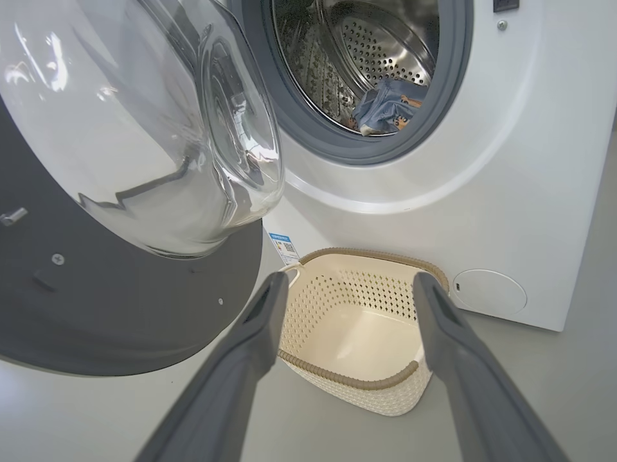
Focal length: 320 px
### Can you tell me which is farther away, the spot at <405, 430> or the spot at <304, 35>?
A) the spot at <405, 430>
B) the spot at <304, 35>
B)

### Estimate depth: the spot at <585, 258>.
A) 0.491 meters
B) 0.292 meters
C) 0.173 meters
A)

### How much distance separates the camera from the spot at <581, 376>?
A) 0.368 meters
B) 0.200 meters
A)

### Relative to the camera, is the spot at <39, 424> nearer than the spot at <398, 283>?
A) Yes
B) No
B)

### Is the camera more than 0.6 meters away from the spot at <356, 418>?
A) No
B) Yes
A)

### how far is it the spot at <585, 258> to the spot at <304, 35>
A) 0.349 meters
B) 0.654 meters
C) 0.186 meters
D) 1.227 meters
B)

